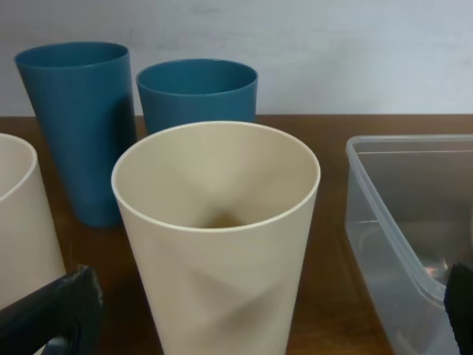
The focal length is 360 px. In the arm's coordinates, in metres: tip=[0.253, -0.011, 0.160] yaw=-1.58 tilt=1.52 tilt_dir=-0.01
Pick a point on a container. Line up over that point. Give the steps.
Container: at (413, 171)
Spot straight below the gripper: below the picture
Error right in the picture ≈ 0.139 m
Error up in the picture ≈ 0.240 m
Picture right, in the arm's axes = (cos(yaw), sin(yaw)) = (cos(-1.58), sin(-1.58)) = (-0.009, -1.000)
Picture up, in the arm's axes = (-sin(yaw), cos(yaw)) = (1.000, -0.009)
Move = error right · picture right + error up · picture up = 0.139 · (-0.009, -1.000) + 0.240 · (1.000, -0.009) = (0.239, -0.141) m
New position = tip + move = (0.253, -0.011) + (0.239, -0.141) = (0.492, -0.152) m
Distance to move = √(0.239² + (-0.141)²) = 0.277 m
Already lined up (within 0.02 m)? 0.277 ≥ 0.02, so no
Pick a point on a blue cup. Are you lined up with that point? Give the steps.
Blue cup: at (75, 75)
Spot straight below the gripper: below the picture
Error right in the picture ≈ -0.159 m
Error up in the picture ≈ 0.207 m
Picture right, in the arm's axes = (cos(yaw), sin(yaw)) = (cos(-1.58), sin(-1.58)) = (-0.009, -1.000)
Picture up, in the arm's axes = (-sin(yaw), cos(yaw)) = (1.000, -0.009)
Move = error right · picture right + error up · picture up = -0.159 · (-0.009, -1.000) + 0.207 · (1.000, -0.009) = (0.208, 0.157) m
New position = tip + move = (0.253, -0.011) + (0.208, 0.157) = (0.461, 0.146) m
Distance to move = √(0.208² + 0.157²) = 0.261 m
Lined up (within 0.02 m)? 0.261 ≥ 0.02, so no
